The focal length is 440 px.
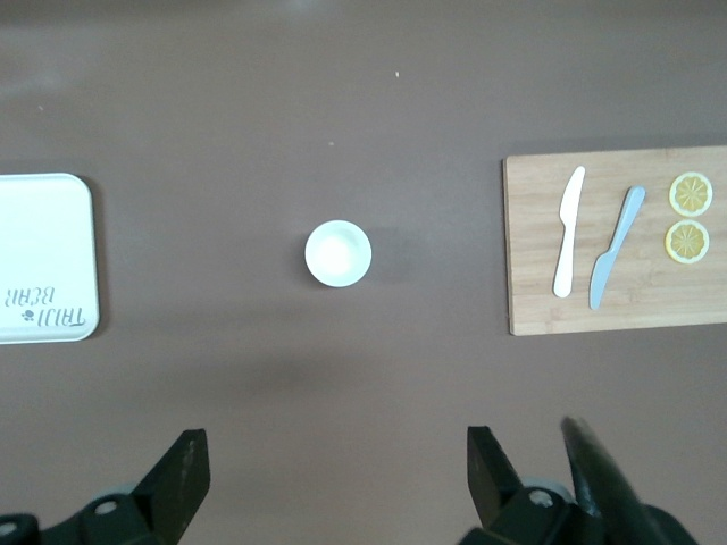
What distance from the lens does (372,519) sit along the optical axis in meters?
0.603

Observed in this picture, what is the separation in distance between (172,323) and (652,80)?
2.379 feet

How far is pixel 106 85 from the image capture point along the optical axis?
1.883 ft

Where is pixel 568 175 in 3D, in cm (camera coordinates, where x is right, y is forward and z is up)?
(26.8, 57.9, 13.1)

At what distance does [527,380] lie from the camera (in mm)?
600

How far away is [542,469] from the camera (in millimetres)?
605

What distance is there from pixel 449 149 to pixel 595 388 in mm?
385

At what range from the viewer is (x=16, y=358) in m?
0.586

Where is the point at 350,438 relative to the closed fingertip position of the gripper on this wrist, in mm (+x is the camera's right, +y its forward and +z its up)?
(-11, 435, -165)

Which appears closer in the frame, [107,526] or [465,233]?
[107,526]

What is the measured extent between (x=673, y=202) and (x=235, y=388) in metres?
0.639

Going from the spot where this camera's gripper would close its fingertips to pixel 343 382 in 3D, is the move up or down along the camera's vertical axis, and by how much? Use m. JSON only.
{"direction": "down", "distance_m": 0.086}

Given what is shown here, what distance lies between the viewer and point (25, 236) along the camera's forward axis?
57.6 centimetres

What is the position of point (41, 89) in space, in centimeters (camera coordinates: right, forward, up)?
(-42.7, 57.2, 24.4)

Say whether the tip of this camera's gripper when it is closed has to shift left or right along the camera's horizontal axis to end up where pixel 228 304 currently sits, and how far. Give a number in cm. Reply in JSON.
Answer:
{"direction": "left", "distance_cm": 17.3}

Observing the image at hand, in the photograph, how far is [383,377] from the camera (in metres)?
0.596

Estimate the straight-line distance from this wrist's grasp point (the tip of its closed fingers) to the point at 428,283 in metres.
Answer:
0.441

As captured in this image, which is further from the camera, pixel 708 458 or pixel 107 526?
pixel 708 458

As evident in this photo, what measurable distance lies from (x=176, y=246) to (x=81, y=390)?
23.4cm

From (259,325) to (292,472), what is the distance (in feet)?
0.682

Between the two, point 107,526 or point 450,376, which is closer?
point 107,526

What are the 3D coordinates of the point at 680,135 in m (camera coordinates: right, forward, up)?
(0.427, 0.590, 0.188)

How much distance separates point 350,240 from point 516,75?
1.053 feet

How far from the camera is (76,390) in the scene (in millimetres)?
589

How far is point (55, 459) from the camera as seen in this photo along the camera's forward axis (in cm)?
59.2
